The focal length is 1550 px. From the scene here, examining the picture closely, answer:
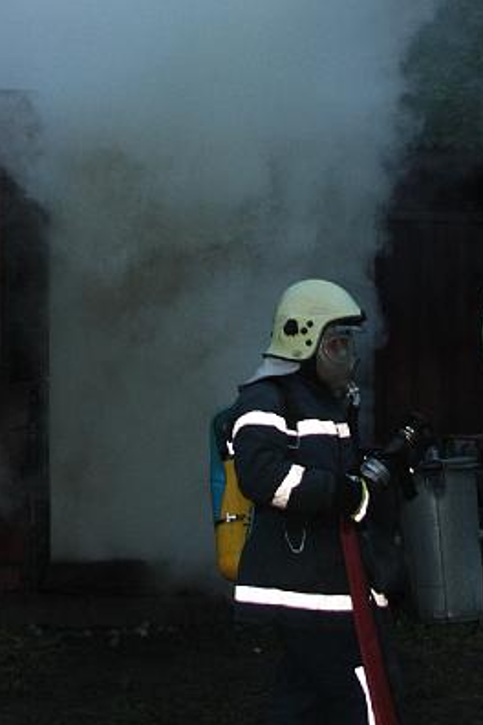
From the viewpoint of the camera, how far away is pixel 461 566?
853cm

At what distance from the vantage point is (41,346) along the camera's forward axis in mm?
9086

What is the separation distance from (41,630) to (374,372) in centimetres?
414

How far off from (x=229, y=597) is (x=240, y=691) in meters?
2.00

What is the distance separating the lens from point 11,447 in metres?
8.68

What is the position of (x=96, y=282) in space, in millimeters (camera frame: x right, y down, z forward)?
(-902, -495, 9618)

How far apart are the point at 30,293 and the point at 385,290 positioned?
3552mm

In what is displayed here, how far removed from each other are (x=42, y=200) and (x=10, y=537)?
1.92 m

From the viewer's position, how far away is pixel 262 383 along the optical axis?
5.02 m

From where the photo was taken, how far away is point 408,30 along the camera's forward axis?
29.0ft

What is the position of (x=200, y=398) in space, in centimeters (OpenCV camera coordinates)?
(-26, 22, 968)

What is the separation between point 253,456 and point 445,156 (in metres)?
7.00

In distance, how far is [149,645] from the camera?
8280 mm

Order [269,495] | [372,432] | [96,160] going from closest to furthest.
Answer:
[269,495], [96,160], [372,432]

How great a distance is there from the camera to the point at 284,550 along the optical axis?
16.3ft

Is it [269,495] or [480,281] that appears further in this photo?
[480,281]

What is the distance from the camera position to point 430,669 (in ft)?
24.9

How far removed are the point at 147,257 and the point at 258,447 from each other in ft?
14.9

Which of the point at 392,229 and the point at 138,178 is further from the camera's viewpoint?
the point at 392,229

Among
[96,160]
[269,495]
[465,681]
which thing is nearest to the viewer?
[269,495]

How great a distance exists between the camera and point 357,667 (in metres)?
4.90

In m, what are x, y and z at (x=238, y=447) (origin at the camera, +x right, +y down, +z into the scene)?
(-0.01, 0.26, 4.90)

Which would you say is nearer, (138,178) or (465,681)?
(465,681)
